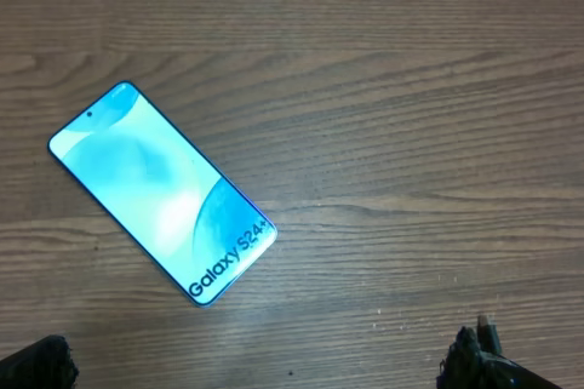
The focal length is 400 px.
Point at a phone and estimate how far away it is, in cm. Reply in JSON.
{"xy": [161, 194], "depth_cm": 26.7}
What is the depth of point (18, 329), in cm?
25.0
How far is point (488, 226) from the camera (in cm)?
30.2
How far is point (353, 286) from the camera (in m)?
0.281
